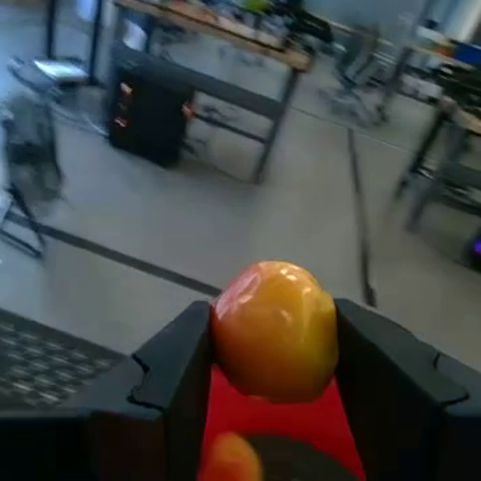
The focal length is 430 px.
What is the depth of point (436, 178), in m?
3.06
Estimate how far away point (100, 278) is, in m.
1.79
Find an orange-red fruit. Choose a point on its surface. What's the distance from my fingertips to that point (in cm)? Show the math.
Where the fingertips would meet: pixel (278, 314), depth ≈ 10.9 cm
Orange-red fruit: pixel (273, 322), depth ≈ 8.8 cm
Forward = object depth − fingertip depth = 8.8 − 10.9 = -2.1 cm
Right of the fingertips ≈ -0.3 cm
Down from the fingertips ≈ -0.2 cm
Total distance = √(forward² + right² + down²) = √((-2.1)² + (-0.3)² + (-0.2)²) = 2.1 cm
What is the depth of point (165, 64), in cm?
272.1
